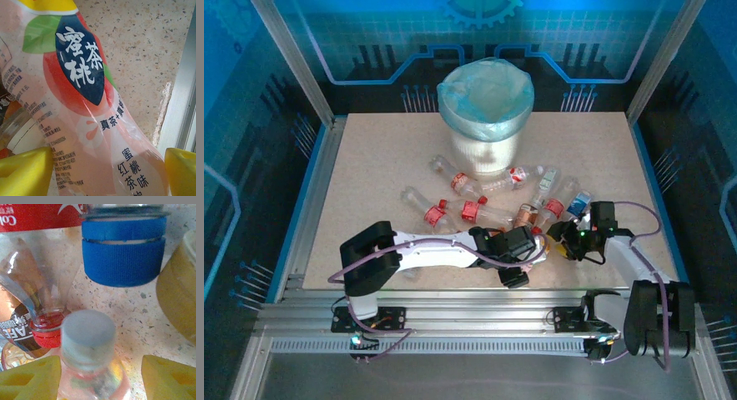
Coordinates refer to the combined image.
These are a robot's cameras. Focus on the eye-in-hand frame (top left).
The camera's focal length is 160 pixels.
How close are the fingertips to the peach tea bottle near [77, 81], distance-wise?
About 4.9 cm straight-line.
